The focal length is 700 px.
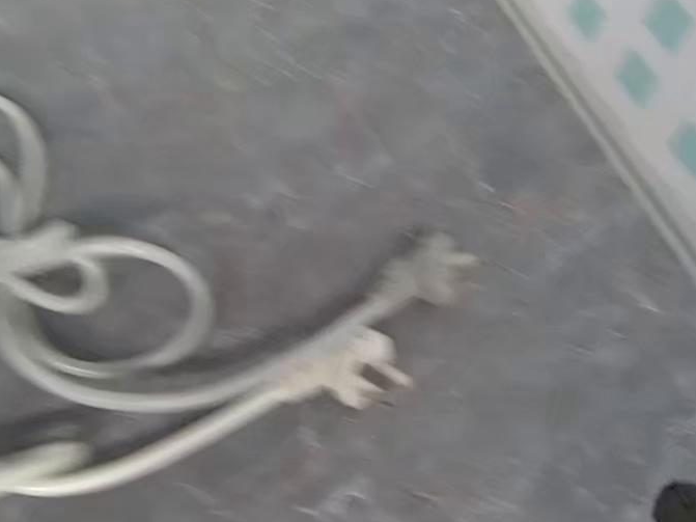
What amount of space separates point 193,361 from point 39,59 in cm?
22.6

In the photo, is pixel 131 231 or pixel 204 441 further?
pixel 131 231

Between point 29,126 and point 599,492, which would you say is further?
point 29,126

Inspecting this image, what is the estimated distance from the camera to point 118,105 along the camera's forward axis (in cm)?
42.2

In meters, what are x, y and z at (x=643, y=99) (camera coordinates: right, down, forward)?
(0.196, -0.104, 0.474)

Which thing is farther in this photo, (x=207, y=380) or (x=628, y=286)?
(x=628, y=286)

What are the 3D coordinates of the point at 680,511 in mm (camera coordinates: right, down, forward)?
(43, 29, 99)

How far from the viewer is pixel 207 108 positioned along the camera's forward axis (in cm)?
42.8

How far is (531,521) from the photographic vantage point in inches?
13.36

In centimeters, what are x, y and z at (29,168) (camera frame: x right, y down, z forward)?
(-18.5, -5.1, 38.6)

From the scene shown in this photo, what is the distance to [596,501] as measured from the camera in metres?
0.346

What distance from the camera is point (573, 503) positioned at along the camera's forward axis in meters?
0.345

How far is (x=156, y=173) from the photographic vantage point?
402mm

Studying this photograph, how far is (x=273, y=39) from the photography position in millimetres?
462

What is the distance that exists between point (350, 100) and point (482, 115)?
0.085 meters

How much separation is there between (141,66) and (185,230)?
124 mm

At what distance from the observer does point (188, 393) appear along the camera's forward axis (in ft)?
1.076

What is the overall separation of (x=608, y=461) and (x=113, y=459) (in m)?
0.233

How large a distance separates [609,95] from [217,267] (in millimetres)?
304

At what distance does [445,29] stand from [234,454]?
301 millimetres

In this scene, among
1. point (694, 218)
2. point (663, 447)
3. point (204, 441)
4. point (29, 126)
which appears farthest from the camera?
point (694, 218)

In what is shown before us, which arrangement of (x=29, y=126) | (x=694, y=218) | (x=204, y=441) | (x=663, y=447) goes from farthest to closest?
(x=694, y=218) → (x=29, y=126) → (x=663, y=447) → (x=204, y=441)

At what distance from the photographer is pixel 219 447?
33.7 centimetres
